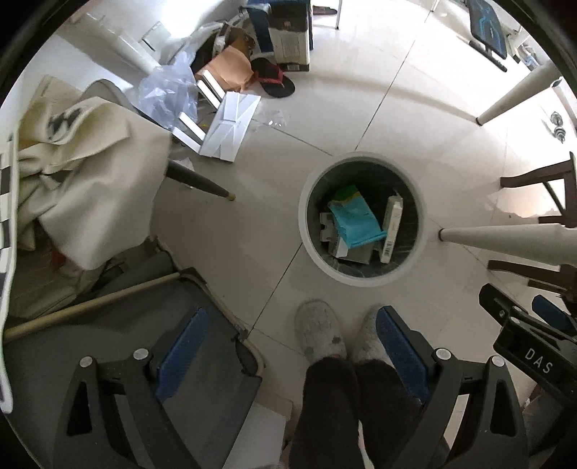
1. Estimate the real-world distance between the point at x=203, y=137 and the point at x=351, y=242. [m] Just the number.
0.586
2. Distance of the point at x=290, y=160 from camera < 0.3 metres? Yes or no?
No.
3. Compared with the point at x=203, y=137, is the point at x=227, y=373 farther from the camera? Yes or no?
No.
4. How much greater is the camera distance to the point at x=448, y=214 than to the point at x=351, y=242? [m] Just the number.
0.174
